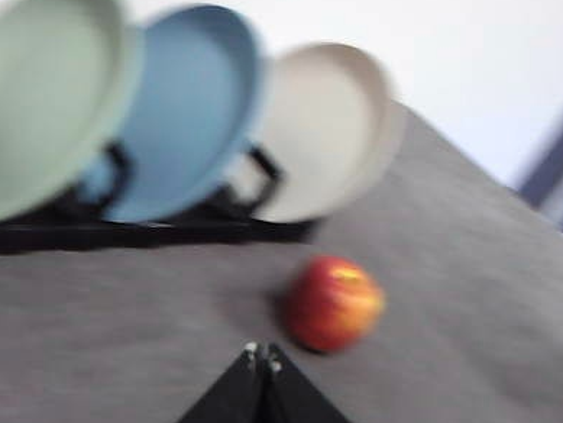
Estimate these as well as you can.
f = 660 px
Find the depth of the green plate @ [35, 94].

around 49.8 centimeters

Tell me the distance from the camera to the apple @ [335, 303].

around 50.8 centimeters

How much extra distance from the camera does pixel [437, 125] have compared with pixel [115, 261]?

around 80.5 centimeters

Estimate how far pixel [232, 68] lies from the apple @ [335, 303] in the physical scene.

around 20.3 centimeters

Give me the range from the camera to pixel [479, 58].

around 125.4 centimeters

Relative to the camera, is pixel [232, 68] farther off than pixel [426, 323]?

nope

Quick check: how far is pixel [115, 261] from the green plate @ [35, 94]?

around 14.1 centimeters

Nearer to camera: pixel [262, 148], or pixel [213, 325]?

pixel [213, 325]

